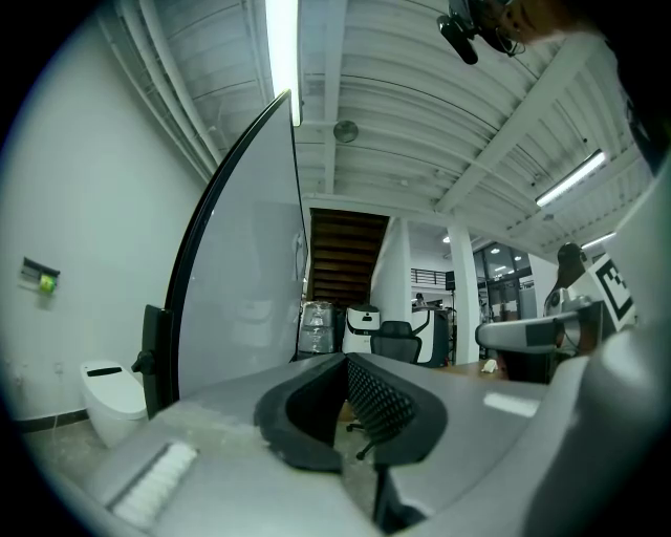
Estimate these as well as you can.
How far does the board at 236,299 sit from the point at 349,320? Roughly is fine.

Straight line: 247 centimetres.

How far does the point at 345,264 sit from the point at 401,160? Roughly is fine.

Straight line: 210 centimetres.

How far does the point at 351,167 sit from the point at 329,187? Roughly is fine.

Straight line: 38 centimetres.

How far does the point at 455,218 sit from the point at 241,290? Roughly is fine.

Straight line: 290 centimetres.

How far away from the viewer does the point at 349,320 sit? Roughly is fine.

Estimated at 260 centimetres.

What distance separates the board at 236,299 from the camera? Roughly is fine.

It's 30 centimetres away.

